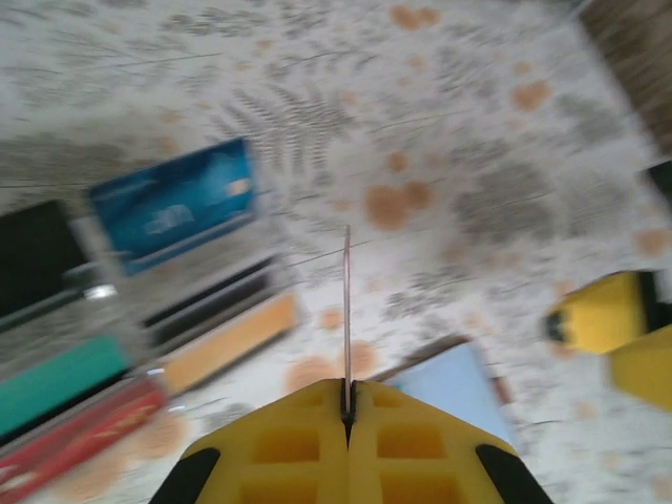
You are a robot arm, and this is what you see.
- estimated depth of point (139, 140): 31.9cm.
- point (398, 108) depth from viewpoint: 43.3cm.
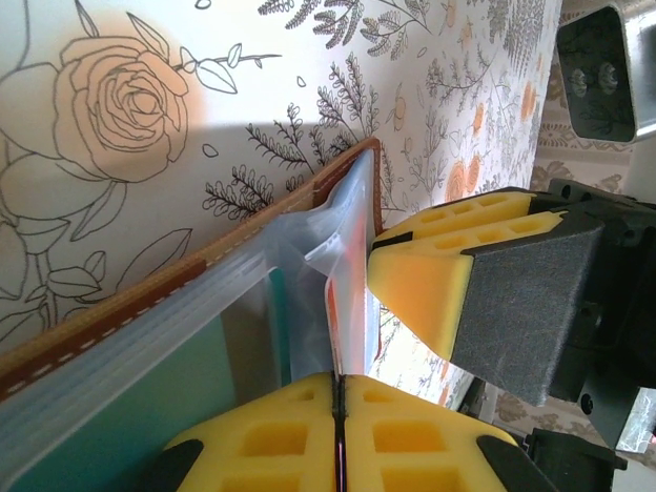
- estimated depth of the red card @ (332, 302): 9.2cm.
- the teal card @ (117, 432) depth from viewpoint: 6.3cm.
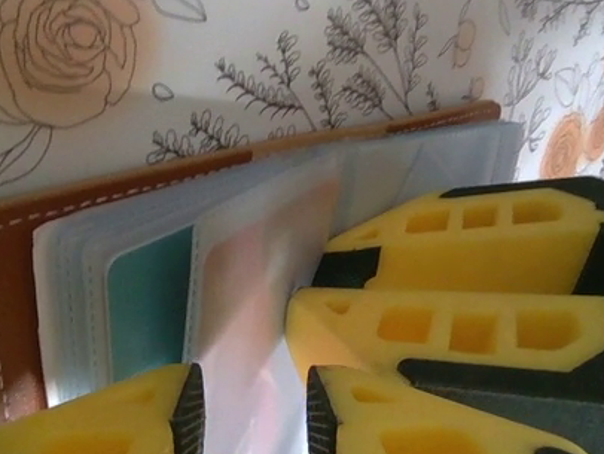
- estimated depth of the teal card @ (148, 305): 10.2cm.
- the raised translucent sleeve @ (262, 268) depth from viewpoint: 12.0cm.
